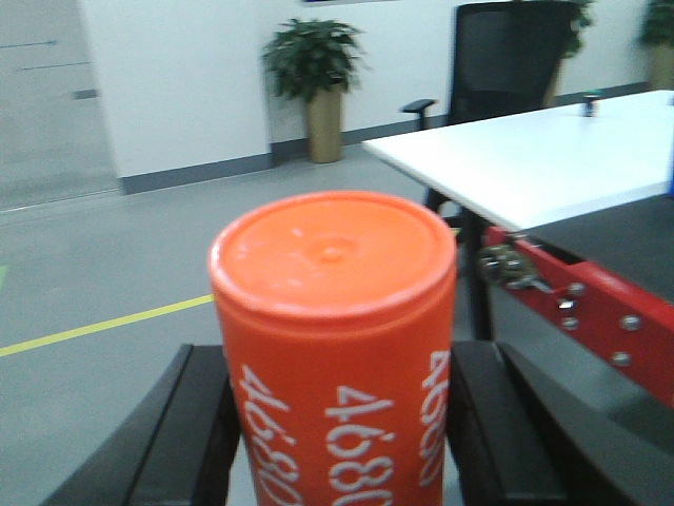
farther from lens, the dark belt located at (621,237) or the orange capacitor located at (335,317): dark belt
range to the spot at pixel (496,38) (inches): 84.0
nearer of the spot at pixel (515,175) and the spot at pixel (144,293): spot at pixel (515,175)
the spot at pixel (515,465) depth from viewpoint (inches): 3.1
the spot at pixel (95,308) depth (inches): 89.4
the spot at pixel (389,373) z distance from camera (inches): 3.1
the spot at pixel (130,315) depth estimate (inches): 86.4
